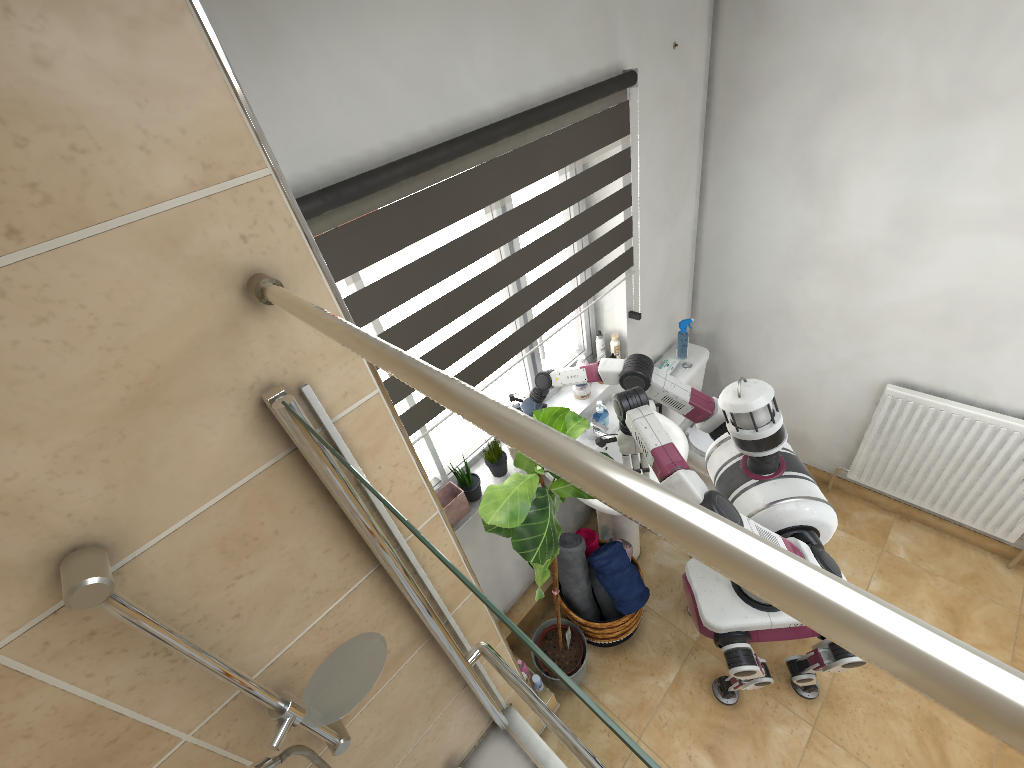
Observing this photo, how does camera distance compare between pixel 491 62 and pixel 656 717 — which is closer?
pixel 491 62

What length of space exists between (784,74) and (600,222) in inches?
34.23

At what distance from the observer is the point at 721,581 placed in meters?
1.592

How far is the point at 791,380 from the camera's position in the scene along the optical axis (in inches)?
87.35

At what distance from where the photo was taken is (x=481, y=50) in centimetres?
102.3

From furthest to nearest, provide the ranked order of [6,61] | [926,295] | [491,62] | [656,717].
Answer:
[656,717]
[926,295]
[491,62]
[6,61]

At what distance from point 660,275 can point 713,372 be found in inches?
32.24

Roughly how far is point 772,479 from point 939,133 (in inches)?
50.27

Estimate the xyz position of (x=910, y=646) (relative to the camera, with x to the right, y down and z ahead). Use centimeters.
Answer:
(12.3, 8.1, 13.6)

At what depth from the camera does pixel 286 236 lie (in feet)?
1.711

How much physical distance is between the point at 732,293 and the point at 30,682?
2.467 m

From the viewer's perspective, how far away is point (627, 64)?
138.8 centimetres

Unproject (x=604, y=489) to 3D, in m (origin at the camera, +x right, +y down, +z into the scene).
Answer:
(0.043, 0.049, 0.205)

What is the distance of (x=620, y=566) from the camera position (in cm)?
178.6

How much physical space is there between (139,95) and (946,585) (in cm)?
295.0

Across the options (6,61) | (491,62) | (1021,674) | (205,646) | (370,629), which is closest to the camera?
(1021,674)

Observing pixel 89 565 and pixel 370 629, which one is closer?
pixel 89 565

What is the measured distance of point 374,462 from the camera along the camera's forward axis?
72.9 cm

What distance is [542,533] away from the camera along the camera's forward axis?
1143mm

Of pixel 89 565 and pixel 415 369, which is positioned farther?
pixel 89 565

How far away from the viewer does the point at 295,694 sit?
778 millimetres

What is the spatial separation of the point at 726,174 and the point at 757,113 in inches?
9.58

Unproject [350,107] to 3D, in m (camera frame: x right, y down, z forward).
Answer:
(-0.318, -0.544, 0.868)
